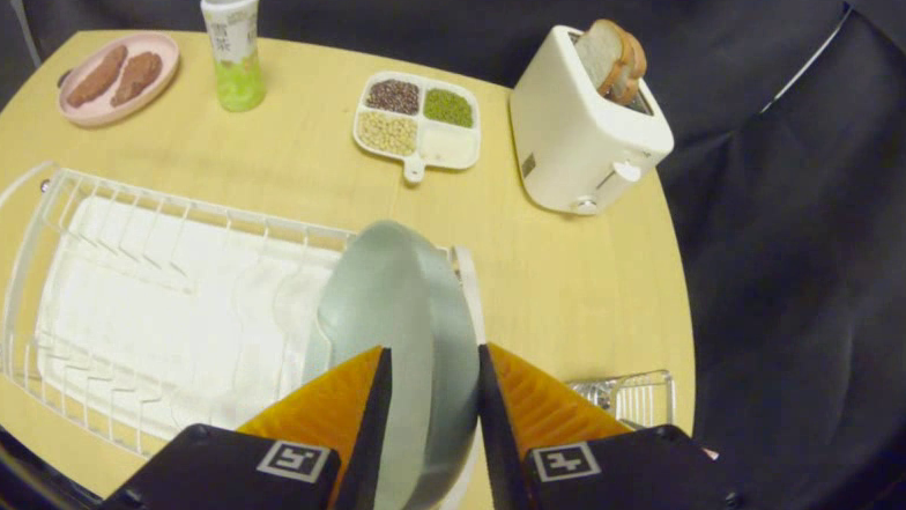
- Would pulling the white dish rack located at (142,298) to the right bring it closer to the centre of the photo?
- yes
- If the white toaster tows the bottle located at (231,37) behind it, which way is the pair heading in the image, right or left?
- right
- If a crop box centered on the bottle located at (231,37) were slid until it was centered on the white toaster, would it slide right or left?
- right
